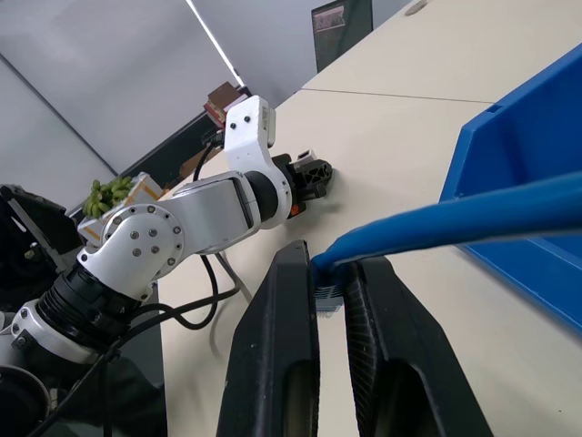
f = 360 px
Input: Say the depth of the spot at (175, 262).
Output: 0.269 m, roughly.
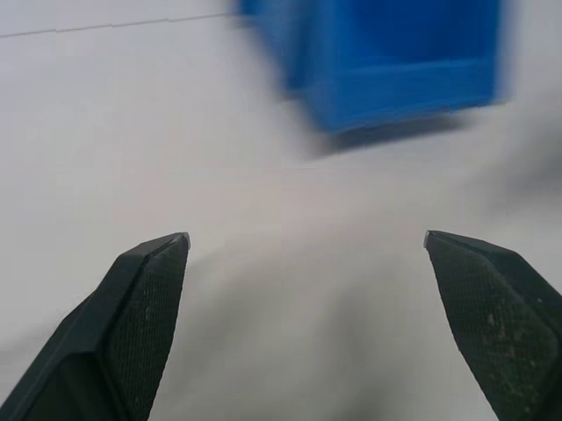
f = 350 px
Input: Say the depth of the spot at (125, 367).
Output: 0.062 m, roughly.
